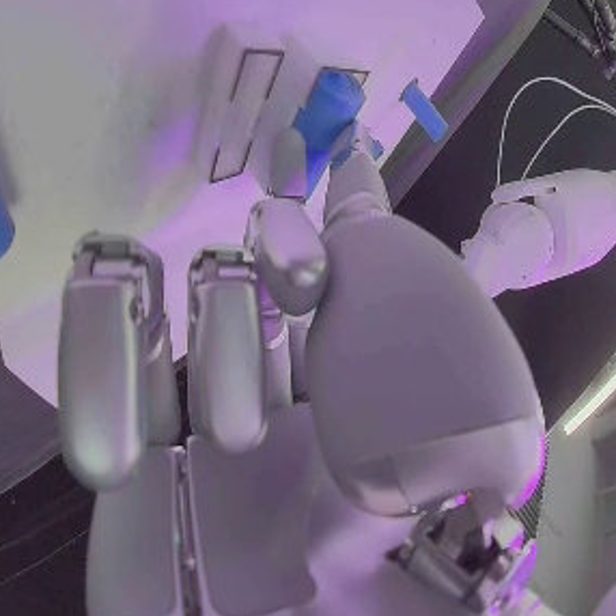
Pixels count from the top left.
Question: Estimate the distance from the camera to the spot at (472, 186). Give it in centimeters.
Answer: 59.4

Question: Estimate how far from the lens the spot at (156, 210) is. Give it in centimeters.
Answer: 12.4

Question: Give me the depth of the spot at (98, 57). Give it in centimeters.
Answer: 5.6

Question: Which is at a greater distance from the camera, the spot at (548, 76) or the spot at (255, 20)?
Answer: spot at (548, 76)

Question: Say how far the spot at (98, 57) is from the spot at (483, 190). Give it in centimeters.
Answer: 73.2

